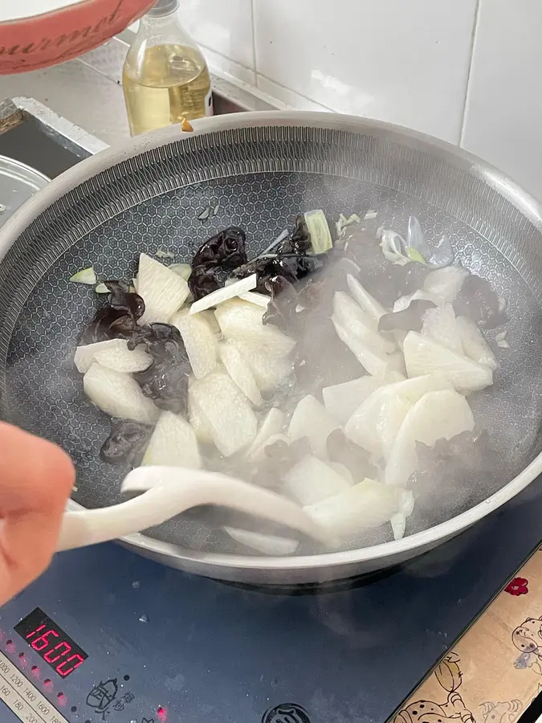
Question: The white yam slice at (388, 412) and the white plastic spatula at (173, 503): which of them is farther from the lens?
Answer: the white yam slice

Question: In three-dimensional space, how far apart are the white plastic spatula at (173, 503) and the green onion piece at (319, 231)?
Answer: 11.5 inches

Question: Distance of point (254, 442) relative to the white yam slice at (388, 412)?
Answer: 3.4 inches

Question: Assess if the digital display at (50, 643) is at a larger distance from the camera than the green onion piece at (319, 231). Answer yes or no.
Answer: no

